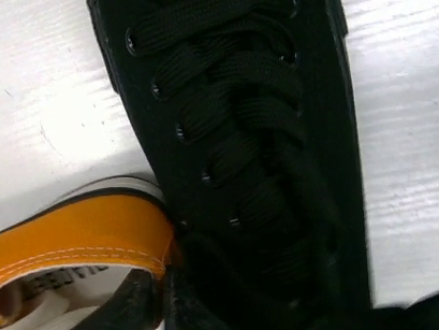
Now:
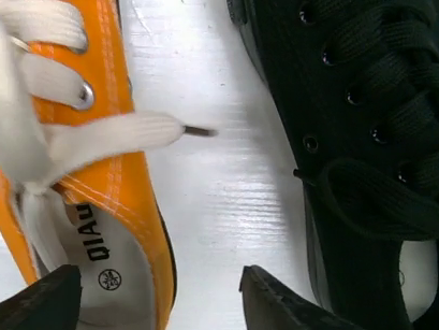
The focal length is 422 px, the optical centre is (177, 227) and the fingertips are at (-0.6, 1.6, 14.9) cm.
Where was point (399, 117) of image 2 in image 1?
[251, 202]
